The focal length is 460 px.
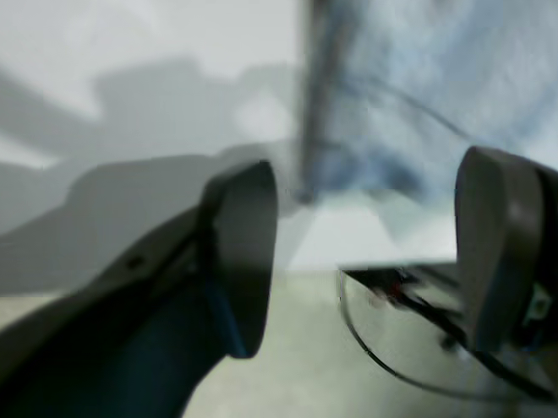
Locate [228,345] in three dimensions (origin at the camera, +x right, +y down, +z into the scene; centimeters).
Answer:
(-1.0, 2.9, 9.9)

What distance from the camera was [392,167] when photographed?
0.566 ft

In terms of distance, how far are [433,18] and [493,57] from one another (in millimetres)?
43

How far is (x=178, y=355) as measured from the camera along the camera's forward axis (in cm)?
8.6

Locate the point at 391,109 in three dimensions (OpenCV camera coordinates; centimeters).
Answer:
(4.1, -3.6, 16.4)

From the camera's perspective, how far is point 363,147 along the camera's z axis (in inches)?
6.41

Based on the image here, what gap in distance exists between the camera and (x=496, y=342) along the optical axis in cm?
8.6

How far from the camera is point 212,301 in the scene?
91 millimetres

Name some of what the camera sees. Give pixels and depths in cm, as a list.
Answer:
- shirt (545, 45): 19.9 cm

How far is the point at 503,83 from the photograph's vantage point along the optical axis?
0.631ft

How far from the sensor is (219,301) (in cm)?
9.1

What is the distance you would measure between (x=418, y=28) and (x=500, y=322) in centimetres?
11.6

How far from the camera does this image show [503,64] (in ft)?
0.621
